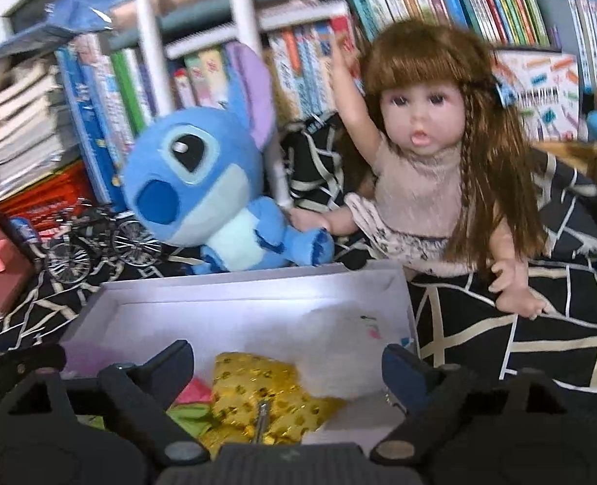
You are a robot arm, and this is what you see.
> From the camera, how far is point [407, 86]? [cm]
23.4 cm.
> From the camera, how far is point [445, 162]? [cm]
26.6 cm.
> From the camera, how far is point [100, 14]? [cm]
43.7 cm.
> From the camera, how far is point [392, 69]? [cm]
23.0 cm.
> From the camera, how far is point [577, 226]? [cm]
28.6 cm.
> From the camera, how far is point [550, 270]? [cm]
27.9 cm.
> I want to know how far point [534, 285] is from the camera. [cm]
27.2 cm.
